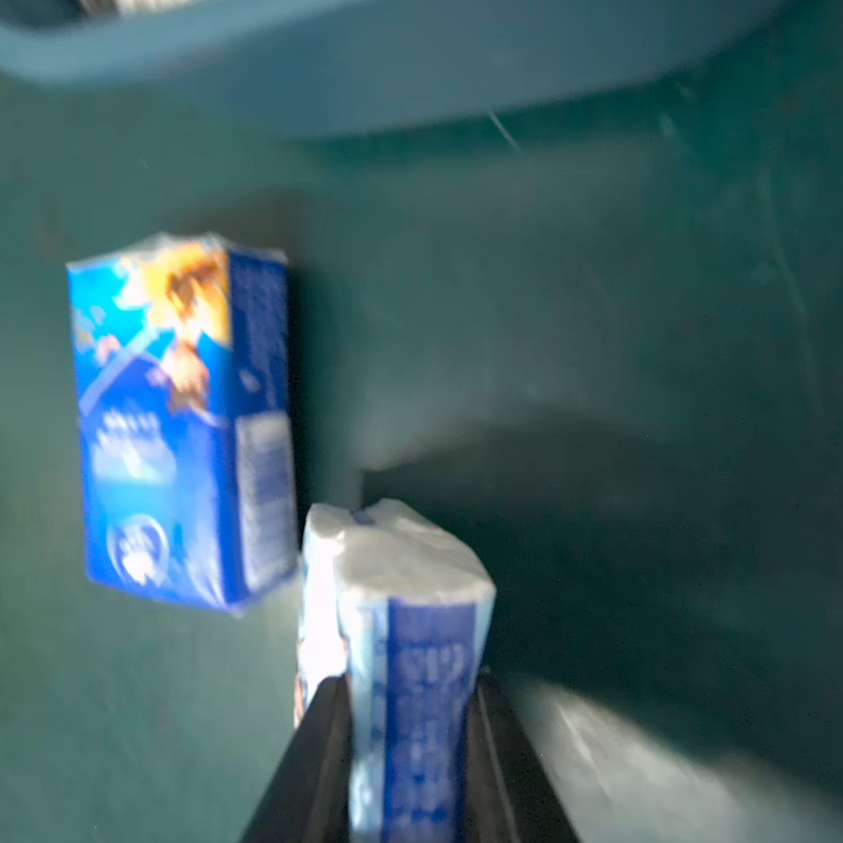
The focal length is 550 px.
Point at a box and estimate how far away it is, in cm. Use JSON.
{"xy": [179, 303], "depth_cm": 11.7}
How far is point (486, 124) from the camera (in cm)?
11.4
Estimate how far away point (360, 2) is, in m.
0.070
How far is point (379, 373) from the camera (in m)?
0.128
